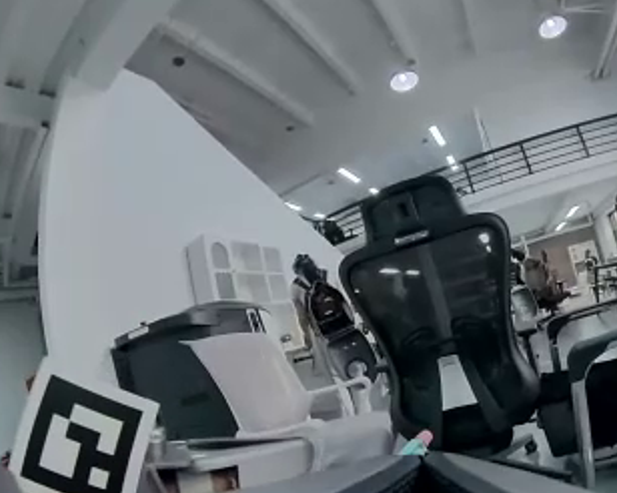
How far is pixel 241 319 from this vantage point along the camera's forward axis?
53.77 inches

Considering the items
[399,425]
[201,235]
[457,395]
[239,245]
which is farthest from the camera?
[239,245]

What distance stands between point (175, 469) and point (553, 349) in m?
1.098

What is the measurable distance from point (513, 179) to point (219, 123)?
651.4 centimetres

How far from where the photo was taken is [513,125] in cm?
485.2

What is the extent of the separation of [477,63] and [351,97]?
2.708 metres

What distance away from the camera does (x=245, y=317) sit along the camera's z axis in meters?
1.396

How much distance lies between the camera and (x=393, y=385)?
0.861 m

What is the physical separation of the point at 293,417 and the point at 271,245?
2780mm

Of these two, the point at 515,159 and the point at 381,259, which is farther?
the point at 515,159

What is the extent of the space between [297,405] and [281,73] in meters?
6.760

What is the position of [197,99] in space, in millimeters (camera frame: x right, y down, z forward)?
(-2550, -3202, 6815)

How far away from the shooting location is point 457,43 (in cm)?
505.3

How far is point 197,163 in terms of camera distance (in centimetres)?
335.4

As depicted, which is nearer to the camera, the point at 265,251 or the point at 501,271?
the point at 501,271

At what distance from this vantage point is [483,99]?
5.168 m

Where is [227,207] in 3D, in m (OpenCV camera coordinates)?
(-0.880, -0.425, 3.483)

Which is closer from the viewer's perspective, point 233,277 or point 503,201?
point 233,277

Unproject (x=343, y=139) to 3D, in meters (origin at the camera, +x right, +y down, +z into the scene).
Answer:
(0.703, -2.453, 6.966)

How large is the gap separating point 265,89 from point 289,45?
3.329ft

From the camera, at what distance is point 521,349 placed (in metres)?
0.752

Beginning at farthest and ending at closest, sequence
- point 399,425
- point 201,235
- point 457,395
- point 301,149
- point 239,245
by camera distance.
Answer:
point 301,149 > point 239,245 > point 201,235 > point 399,425 > point 457,395

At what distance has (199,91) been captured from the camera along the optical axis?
665.0 centimetres
